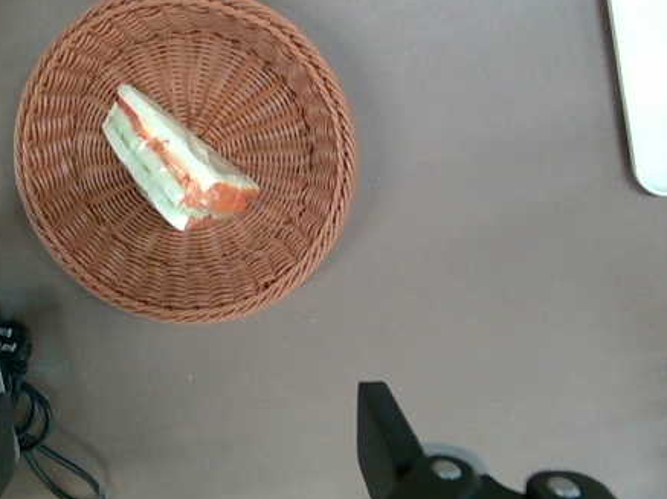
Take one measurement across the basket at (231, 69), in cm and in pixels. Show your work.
Actual span ≈ 29.0 cm
Edges: (16, 153), (354, 153)
Span in the image = 354 − 16 = 338 px
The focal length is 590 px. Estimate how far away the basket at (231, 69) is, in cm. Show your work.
Depth = focal length × actual span ÷ span in the image = 590 × 29.0 ÷ 338 = 50.6 cm
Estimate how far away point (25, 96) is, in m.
0.495
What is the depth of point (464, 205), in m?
0.565
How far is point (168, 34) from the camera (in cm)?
52.3
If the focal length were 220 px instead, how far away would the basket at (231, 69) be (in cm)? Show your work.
Depth = focal length × actual span ÷ span in the image = 220 × 29.0 ÷ 338 = 18.9 cm
